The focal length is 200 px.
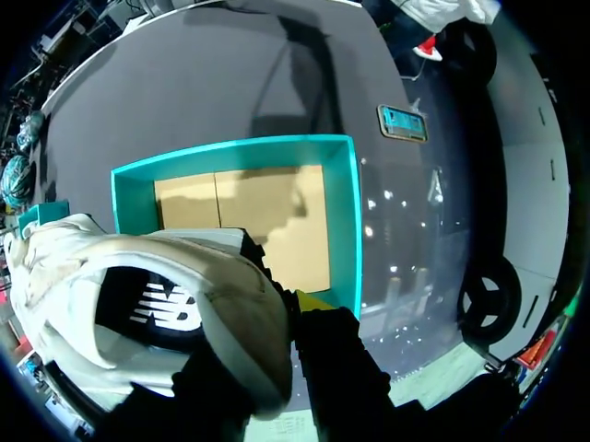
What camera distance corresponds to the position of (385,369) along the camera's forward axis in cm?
50.0

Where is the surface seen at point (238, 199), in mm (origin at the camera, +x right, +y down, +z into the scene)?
(-99, -41, 368)

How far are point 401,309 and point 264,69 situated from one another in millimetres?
729

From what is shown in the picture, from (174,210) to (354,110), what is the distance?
0.449 m

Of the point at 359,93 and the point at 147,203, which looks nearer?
the point at 147,203

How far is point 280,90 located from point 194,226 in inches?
13.40

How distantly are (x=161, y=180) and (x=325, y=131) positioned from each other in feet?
1.183

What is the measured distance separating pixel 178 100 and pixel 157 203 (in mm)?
239

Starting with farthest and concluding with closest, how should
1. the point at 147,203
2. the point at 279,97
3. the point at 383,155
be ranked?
the point at 383,155 > the point at 279,97 > the point at 147,203

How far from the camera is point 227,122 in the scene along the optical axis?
0.350 metres

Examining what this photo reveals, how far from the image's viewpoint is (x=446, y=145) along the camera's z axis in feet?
3.566

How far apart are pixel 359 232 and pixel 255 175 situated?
0.220m

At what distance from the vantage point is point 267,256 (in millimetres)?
388

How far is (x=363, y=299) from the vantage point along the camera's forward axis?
436mm

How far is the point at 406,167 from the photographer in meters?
0.410

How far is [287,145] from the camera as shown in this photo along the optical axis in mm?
251

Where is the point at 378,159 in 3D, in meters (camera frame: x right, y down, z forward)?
(0.203, -0.139, 0.398)

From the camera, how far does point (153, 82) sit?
30.8cm

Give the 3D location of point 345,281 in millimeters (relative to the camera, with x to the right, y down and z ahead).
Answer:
(98, 107, 321)

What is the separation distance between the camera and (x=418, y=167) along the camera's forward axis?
415 millimetres

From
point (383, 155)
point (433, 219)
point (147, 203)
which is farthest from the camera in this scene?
point (433, 219)

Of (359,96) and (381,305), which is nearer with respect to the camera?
(359,96)
